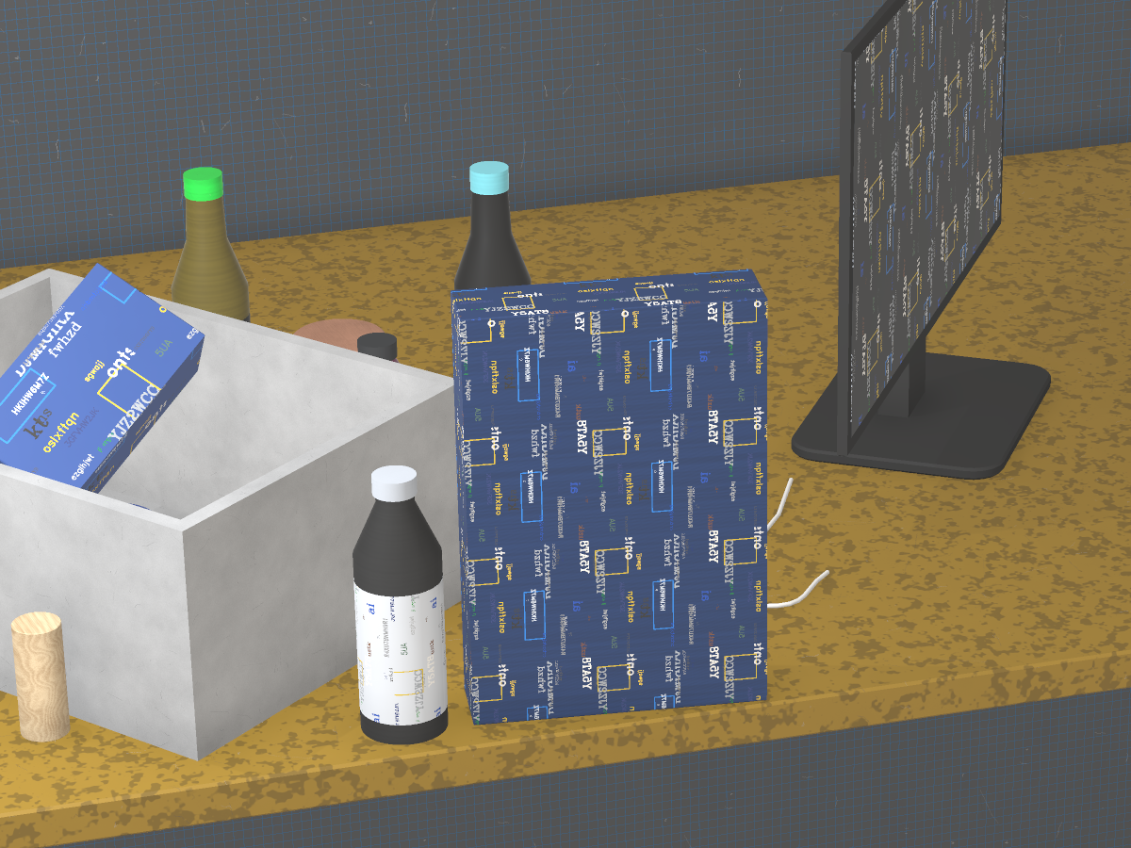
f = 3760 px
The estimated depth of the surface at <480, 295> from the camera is 2.5 m.
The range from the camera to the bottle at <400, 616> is 2.5 m.
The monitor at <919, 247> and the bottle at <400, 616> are 0.6 m apart.
